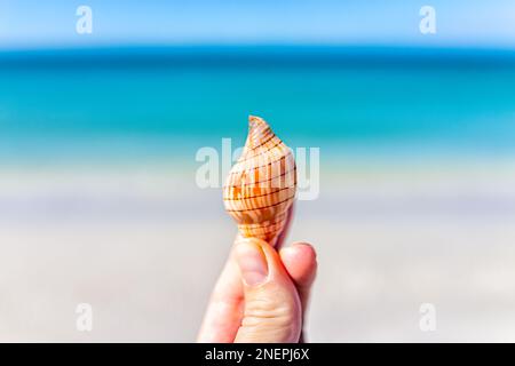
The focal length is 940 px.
Question: Please tell me the depth of the seashell seen at (261,184) as seen from the camera. I need it in inches.
Answer: 12.9 in.

Question: Distance of the spot at pixel (260,231) from the lens? I need it in inches.
Answer: 13.4 in.

Question: What's the as-the-crow-flies distance from the seashell seen at (261,184) to the spot at pixel (222,295)? I need it in inches.
Answer: 2.1 in.

Question: What's the range from the camera to the spot at pixel (222,295)? I need it in inches.
Answer: 14.0 in.

Question: Distance of the spot at pixel (247,161) from the lens? I need it in inches.
Answer: 13.0 in.

Question: Camera-to-spot at pixel (263,286) range? I need it in inches.
Answer: 12.8 in.

Question: How far is the spot at pixel (247,161) from the spot at pixel (260,231)? I need it in inches.
Answer: 1.1 in.

